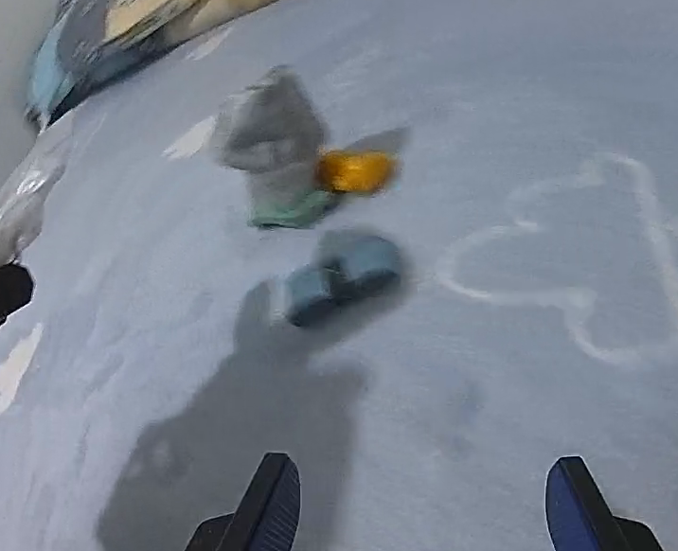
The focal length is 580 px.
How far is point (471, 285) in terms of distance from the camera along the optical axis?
0.893ft

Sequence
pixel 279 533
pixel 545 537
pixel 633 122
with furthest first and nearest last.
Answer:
pixel 633 122 → pixel 545 537 → pixel 279 533

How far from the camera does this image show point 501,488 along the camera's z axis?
20.2 centimetres

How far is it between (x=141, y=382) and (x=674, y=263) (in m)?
0.31

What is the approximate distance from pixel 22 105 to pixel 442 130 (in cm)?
101.4

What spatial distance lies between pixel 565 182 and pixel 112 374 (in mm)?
313

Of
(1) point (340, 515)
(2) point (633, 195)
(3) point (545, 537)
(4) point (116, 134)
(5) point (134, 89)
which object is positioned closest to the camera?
(3) point (545, 537)

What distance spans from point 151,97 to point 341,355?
65.9cm

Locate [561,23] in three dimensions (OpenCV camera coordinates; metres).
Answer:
(0.167, -0.201, 0.401)

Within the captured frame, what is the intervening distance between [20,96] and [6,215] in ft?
3.40

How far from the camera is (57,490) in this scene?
330mm

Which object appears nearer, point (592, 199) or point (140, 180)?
point (592, 199)

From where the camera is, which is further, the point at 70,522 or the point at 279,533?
the point at 70,522

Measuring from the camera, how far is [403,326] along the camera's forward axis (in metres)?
0.28

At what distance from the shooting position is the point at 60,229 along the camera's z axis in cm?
63.7

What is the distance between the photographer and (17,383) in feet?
1.49

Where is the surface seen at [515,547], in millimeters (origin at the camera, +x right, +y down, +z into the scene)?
(61, 97, 184)

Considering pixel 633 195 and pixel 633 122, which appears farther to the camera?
pixel 633 122

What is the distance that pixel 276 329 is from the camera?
1.050ft

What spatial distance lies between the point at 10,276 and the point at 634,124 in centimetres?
32.1

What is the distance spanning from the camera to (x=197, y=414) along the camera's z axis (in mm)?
309

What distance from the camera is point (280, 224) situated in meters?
0.38

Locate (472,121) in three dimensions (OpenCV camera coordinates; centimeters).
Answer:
(8.5, -10.1, 36.1)
